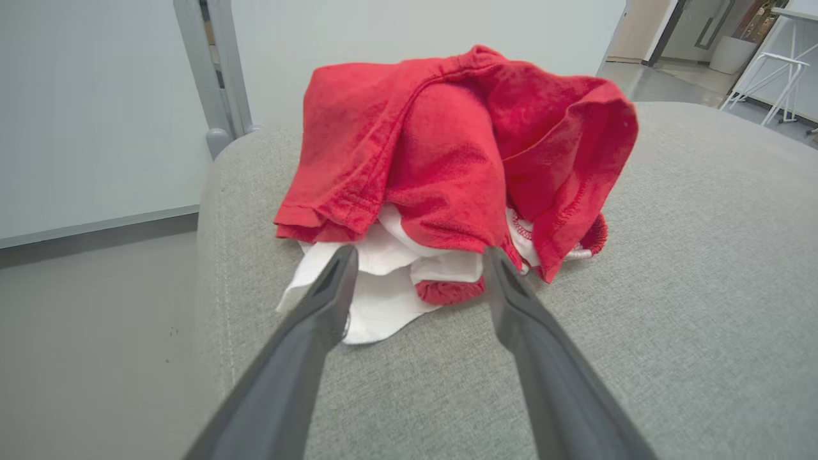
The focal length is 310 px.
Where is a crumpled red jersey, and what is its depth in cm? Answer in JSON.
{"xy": [447, 145], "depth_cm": 15.2}
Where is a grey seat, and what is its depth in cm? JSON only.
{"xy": [703, 255], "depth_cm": 24.6}
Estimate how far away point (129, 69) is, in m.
0.481
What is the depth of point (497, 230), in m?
0.149
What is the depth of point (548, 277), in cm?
20.1
